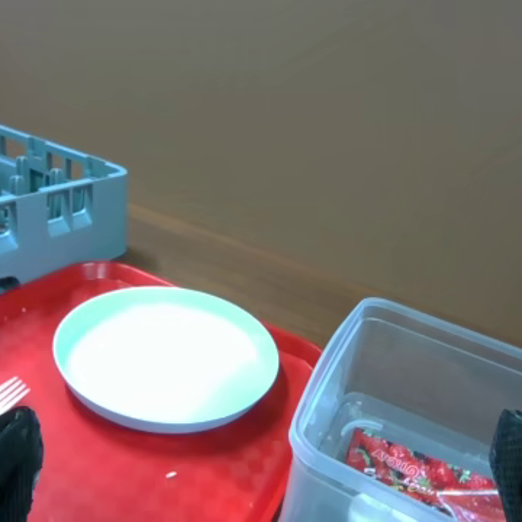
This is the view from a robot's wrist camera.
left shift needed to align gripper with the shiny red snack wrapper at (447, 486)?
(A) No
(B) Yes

(A)

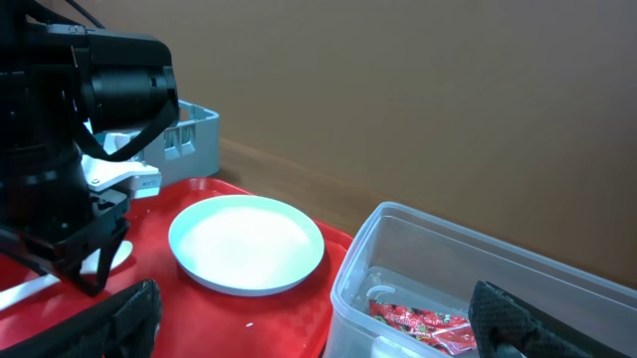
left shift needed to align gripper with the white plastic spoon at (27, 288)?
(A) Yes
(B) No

(A)

